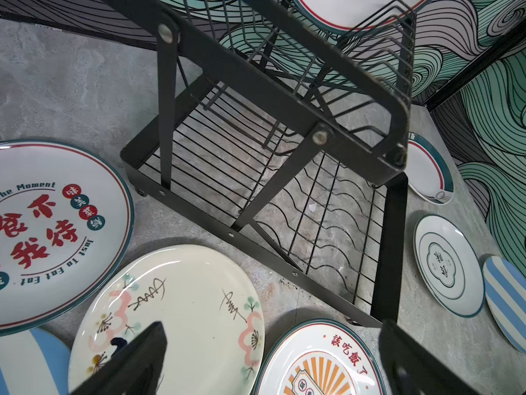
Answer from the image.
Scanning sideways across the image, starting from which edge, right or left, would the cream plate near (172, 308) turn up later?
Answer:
right
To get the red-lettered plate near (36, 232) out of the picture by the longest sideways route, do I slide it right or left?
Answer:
right
